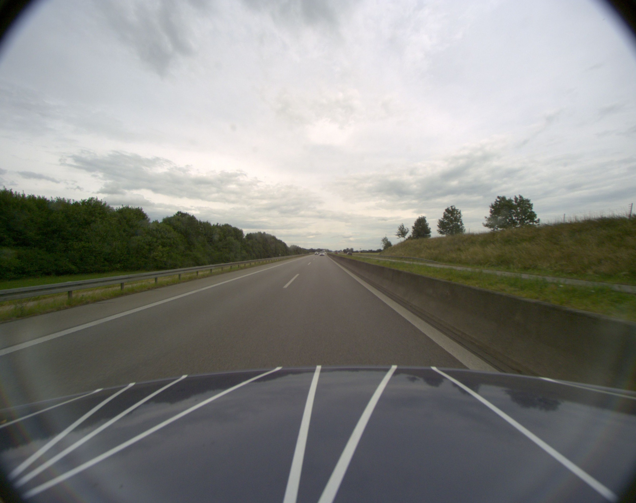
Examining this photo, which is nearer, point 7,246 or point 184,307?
point 184,307

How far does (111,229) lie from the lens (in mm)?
44537

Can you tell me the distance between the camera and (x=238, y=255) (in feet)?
259

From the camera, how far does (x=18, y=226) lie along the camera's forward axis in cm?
3594

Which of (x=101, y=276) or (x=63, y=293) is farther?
(x=101, y=276)

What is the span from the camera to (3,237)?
3378 cm

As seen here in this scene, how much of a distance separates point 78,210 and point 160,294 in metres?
55.5

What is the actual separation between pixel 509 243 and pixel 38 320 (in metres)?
37.2

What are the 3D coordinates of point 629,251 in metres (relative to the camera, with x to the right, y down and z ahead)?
(21.63, -0.21, 15.59)

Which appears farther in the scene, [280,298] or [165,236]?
[165,236]

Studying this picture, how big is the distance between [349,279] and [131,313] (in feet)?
31.7

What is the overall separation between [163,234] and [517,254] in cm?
6348

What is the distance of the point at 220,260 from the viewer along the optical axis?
225 feet

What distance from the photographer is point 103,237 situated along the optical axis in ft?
141

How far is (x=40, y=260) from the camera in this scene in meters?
34.1

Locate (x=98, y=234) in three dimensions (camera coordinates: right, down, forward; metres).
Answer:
(-41.96, -3.76, 42.45)

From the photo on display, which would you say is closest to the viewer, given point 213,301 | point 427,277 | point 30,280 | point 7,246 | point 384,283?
point 427,277

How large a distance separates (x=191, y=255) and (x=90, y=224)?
1998 cm

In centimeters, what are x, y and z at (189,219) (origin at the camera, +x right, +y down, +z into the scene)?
(-4123, -1097, 7069)

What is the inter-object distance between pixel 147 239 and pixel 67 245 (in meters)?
11.6

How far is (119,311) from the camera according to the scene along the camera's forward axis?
692 cm

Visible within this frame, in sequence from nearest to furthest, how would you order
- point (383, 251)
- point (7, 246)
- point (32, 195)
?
point (7, 246), point (32, 195), point (383, 251)

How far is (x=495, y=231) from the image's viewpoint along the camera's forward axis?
32.3 metres
